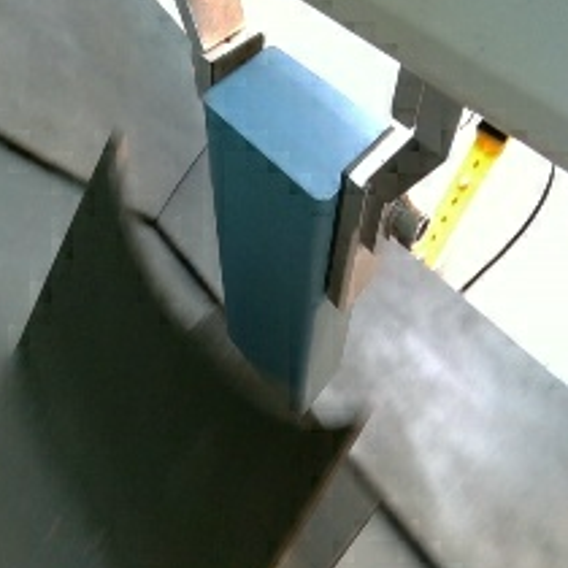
What distance separates point (225, 466) from point (306, 196), in centimeters?
5.7 cm
How far does the camera sit from point (198, 304), in centimeters?
37.7 cm
Determine the additional camera distance of point (17, 296) over point (114, 250). (Unit: centimeters)
4.4 cm
Depth reading at point (171, 63), in centimeters?
49.7 cm
From where this photo was taken, how far away is point (306, 196), in centimeters?
11.1 cm
